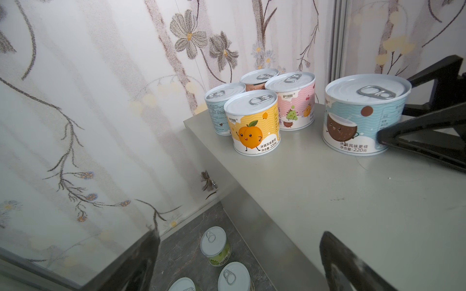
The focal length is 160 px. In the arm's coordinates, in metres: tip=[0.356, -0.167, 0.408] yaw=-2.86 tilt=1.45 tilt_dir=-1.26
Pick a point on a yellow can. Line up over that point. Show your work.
Yellow can: pixel (253, 123)
Going straight down, the gripper lands at: (252, 275)
Error right in the picture ≈ 0.021 m
Error up in the picture ≈ 0.131 m
Picture right, in the arm's axes = (cos(yaw), sin(yaw)) = (cos(-2.86), sin(-2.86)) = (-0.961, -0.278)
Picture up, in the arm's axes = (-sin(yaw), cos(yaw)) = (0.278, -0.961)
Move = error right × picture right + error up × picture up = 0.021 × (-0.961, -0.278) + 0.131 × (0.278, -0.961) = (0.016, -0.132) m
Goal = tip + move = (0.356, -0.167) + (0.016, -0.132) = (0.372, -0.299) m
Length of the move = √(0.016² + (-0.132)²) = 0.133 m
Lined up to begin with (within 0.02 m)? 0.133 ≥ 0.02, so no
